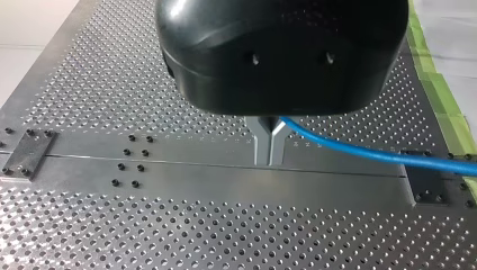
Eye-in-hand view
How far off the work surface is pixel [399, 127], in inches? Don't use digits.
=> Zero inches.
